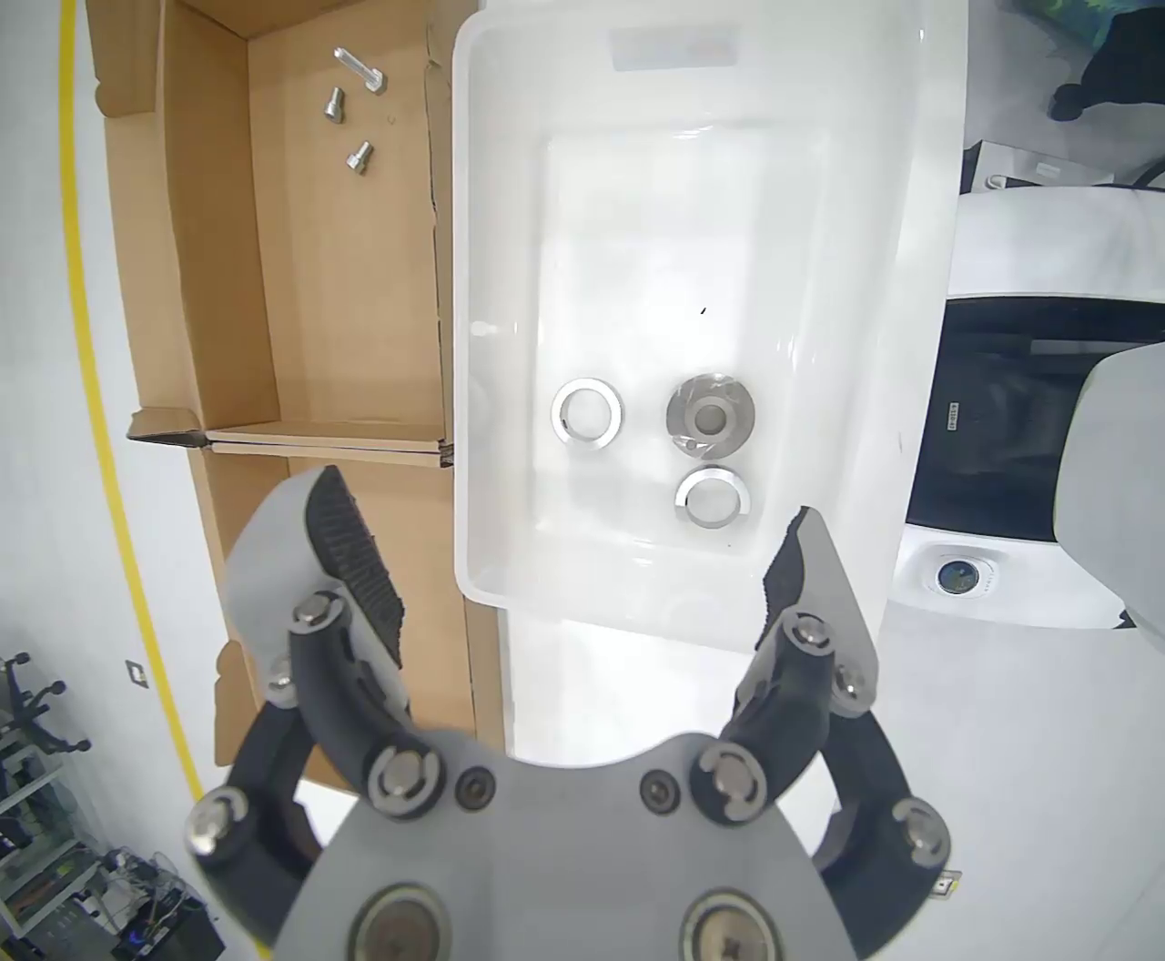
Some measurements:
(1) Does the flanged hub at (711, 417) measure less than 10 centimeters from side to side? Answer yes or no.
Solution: Yes
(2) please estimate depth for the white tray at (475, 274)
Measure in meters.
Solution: Depth: 0.225 meters.
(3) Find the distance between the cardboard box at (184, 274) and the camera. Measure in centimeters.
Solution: It's roughly 30.1 centimeters from the lens.
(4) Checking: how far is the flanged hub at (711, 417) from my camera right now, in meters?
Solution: 0.272 meters, roughly.
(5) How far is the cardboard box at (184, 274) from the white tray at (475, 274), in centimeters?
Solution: 25.0 centimeters
